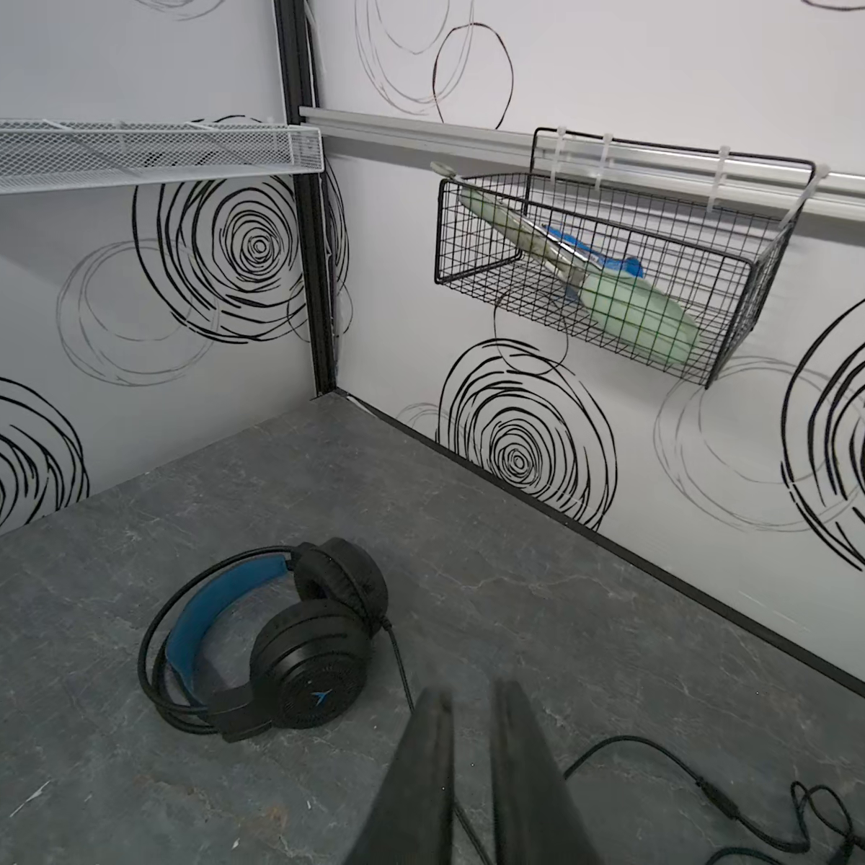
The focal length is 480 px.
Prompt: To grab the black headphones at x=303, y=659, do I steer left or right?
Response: Left

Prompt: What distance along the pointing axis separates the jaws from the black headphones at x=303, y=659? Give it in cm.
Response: 20.4 centimetres

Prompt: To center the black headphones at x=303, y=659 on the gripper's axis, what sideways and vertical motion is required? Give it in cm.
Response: Left 12.8 centimetres, down 23.6 centimetres

